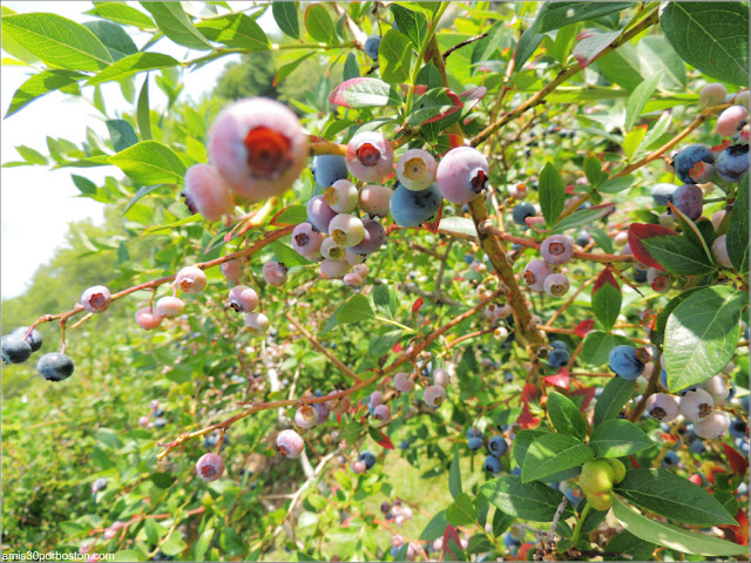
Q1. What depth would a depth sensor at the camera report for the green leaf near 672,535?
A1. The green leaf near 672,535 sits about 0.11 m away.

Q2. How far apart, point to point, are the green leaf near 672,535 and the ripe blue blueberry near 414,205?
A2. ~0.11 m

Q3. Estimate the distance from the camera to the ripe blue blueberry near 414,205.
A3. About 0.11 m from the camera.

